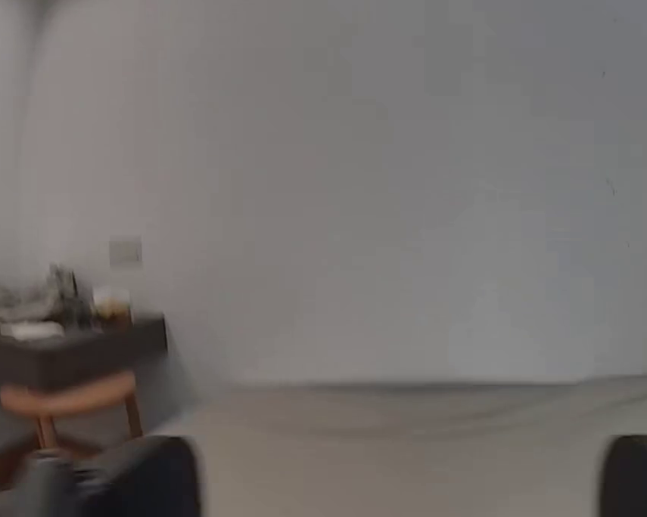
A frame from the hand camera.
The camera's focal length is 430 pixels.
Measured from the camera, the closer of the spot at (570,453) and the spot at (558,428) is the spot at (570,453).
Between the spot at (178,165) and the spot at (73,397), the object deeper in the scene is the spot at (178,165).
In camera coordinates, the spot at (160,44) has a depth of 1.589 meters.
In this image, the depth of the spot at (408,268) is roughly 1.360 meters.
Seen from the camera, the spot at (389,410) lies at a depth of 1.196 meters.
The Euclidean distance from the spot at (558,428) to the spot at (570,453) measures 0.145 meters.
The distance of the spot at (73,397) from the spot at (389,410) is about 0.919 meters.
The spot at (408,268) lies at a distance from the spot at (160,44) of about 1.355 meters.
